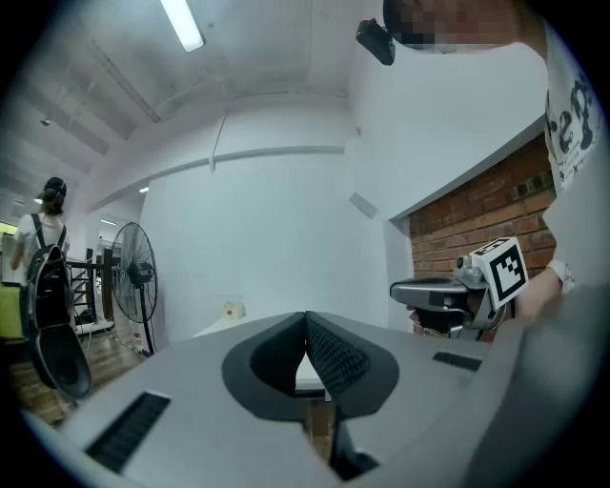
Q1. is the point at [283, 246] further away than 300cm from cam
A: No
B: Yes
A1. A

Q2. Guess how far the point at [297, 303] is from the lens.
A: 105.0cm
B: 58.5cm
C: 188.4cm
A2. A

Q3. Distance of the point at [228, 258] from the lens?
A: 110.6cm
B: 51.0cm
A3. A

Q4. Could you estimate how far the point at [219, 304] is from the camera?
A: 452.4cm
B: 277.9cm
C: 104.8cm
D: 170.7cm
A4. C

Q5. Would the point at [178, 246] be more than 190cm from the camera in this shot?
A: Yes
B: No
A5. B

